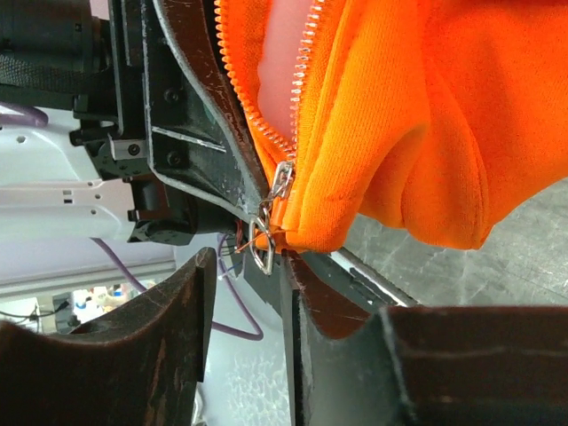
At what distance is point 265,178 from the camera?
0.462 feet

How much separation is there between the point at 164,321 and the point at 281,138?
0.251 feet

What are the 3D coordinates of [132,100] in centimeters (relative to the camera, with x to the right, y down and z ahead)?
(-7.3, -5.4, 18.2)

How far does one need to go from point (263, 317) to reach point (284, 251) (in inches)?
14.62

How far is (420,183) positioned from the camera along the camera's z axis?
0.435 feet

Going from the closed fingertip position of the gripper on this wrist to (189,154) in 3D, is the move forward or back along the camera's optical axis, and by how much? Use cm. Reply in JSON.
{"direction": "forward", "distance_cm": 3.4}

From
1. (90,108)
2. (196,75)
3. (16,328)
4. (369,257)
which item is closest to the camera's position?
(16,328)

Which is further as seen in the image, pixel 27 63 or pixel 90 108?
pixel 90 108

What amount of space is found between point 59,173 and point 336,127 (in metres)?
0.267

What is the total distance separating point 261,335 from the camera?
1.592ft

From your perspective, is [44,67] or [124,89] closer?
[124,89]

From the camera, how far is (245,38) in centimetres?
13.2

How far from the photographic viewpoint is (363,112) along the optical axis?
107 millimetres

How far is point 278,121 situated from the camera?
13.2 cm

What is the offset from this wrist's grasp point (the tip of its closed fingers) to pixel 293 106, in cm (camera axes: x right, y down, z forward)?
(1.7, -5.2, -2.5)

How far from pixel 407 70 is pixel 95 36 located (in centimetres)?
19.4

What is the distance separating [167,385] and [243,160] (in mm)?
90

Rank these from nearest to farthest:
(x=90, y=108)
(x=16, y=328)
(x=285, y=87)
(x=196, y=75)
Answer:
1. (x=16, y=328)
2. (x=285, y=87)
3. (x=196, y=75)
4. (x=90, y=108)

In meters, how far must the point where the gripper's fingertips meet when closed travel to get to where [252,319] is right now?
0.382

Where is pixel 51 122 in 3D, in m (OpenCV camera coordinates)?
(-0.171, -0.066, 0.271)

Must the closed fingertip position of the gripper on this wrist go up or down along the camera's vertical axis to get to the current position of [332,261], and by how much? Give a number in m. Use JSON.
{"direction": "down", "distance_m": 0.027}

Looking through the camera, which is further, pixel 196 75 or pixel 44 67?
pixel 44 67

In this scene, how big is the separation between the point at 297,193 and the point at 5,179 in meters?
0.276

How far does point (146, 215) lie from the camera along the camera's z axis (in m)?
0.419

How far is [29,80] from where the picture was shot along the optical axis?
0.214 metres

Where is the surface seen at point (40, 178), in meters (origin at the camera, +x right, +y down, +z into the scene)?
(-0.194, -0.027, 0.295)

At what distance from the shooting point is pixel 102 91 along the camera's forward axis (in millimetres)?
246
